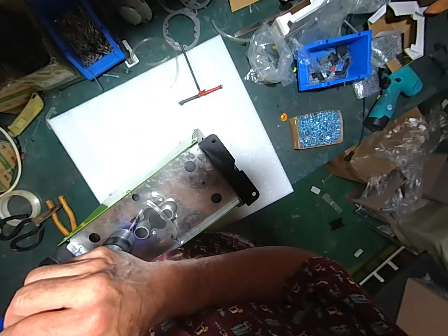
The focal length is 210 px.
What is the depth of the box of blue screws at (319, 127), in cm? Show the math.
Opposite edges: (291, 133), (342, 124)
Actual size parallel to the image plane ≈ 15.6 cm
Size in pixels = √((342 - 291)² + (133 - 124)²) = 52 px
Depth = focal length · actual size / size in pixels = 210 · 15.6 / 52 = 63.0 cm
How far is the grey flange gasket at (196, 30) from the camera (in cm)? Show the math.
Opposite edges: (181, 8), (181, 51)
Actual size parallel to the image plane ≈ 11.7 cm
Size in pixels = 51 - 8 = 43 px
Depth = focal length · actual size / size in pixels = 210 · 11.7 / 43 = 57.1 cm
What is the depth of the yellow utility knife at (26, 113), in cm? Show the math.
Opposite edges: (41, 97), (11, 135)
Actual size parallel to the image plane ≈ 12.8 cm
Size in pixels = √((41 - 11)² + (135 - 97)²) = 48 px
Depth = focal length · actual size / size in pixels = 210 · 12.8 / 48 = 56.0 cm
